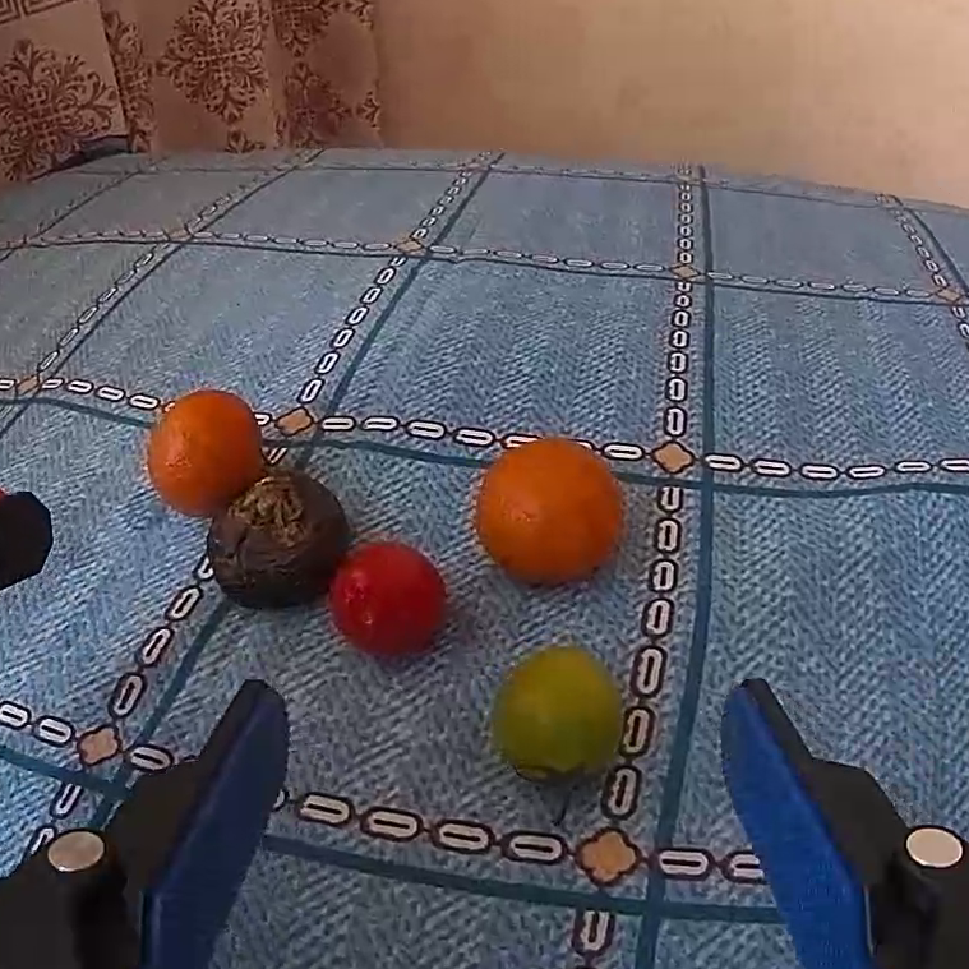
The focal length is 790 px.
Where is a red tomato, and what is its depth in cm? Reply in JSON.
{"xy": [390, 587], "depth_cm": 18.4}
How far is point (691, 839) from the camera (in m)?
0.154
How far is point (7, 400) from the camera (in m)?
0.278
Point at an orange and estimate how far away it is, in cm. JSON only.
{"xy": [545, 513], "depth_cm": 19.4}
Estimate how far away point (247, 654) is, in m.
0.194
